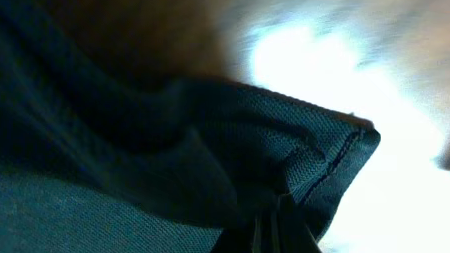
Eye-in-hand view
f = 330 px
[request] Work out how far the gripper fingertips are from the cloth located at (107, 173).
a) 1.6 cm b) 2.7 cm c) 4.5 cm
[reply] c)
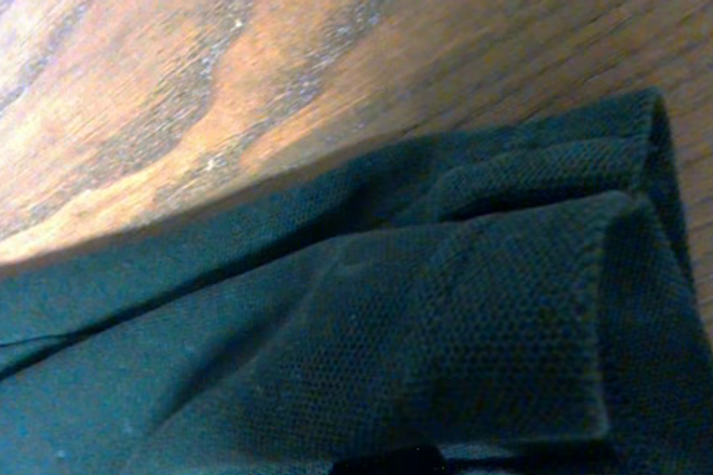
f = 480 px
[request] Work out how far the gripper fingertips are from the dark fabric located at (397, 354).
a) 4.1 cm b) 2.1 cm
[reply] a)
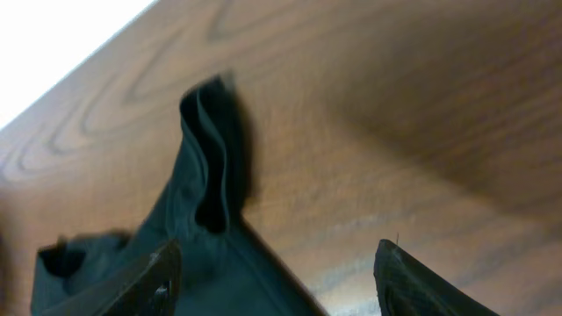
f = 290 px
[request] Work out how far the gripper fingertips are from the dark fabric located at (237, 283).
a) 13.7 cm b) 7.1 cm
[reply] a)
